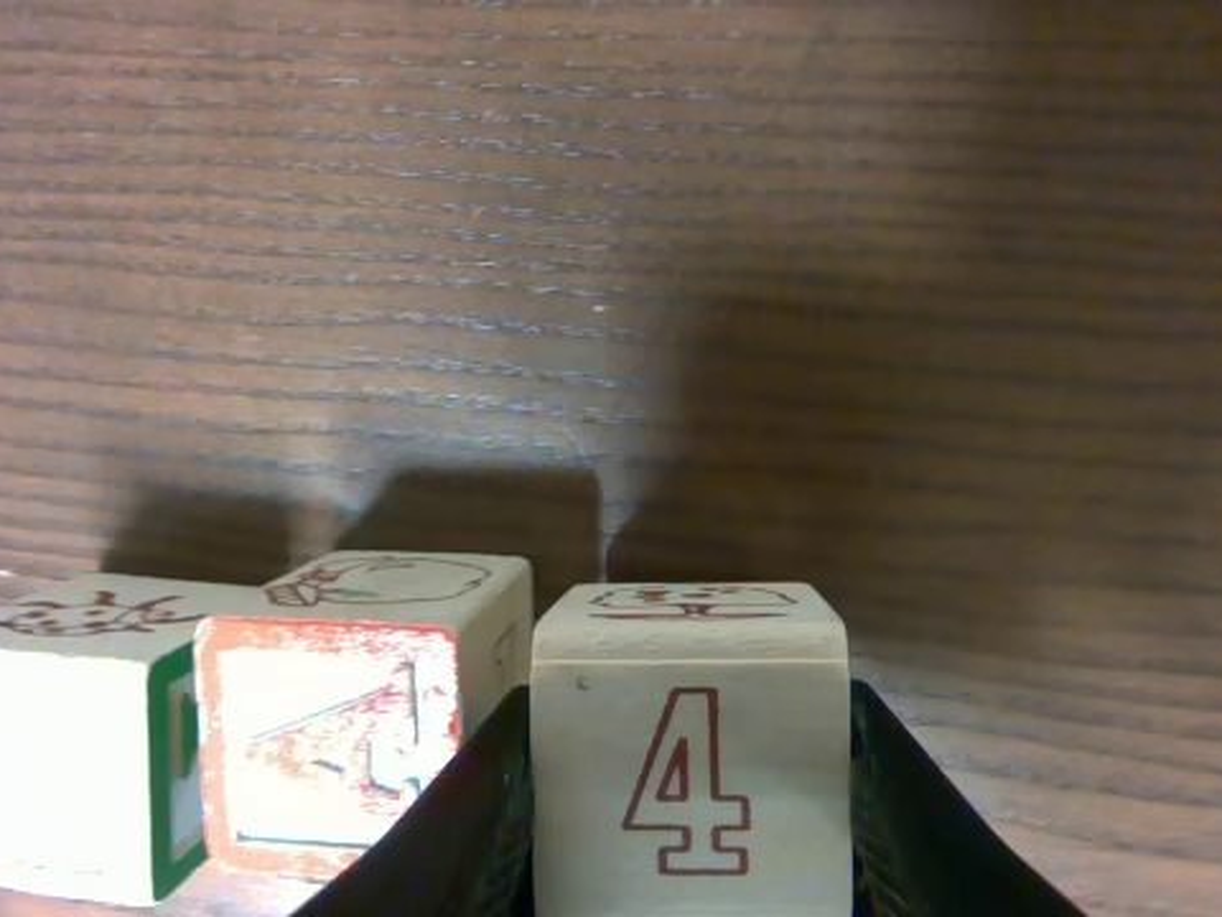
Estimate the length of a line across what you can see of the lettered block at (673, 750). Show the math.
Actual size ≈ 3.1 cm
Edges: (533, 750), (846, 750)
Apparent size = 846 − 533 = 313 px
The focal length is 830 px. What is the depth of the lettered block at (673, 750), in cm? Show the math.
Distance from the camera = focal length × actual size / apparent size = 830 × 3.1 / 313 = 8.2 cm
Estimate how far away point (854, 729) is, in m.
0.086
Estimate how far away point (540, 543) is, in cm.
11.5
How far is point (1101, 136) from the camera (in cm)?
10.4
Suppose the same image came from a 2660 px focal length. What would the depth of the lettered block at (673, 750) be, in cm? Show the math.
Distance from the camera = focal length × actual size / apparent size = 2660 × 3.1 / 313 = 26.3 cm
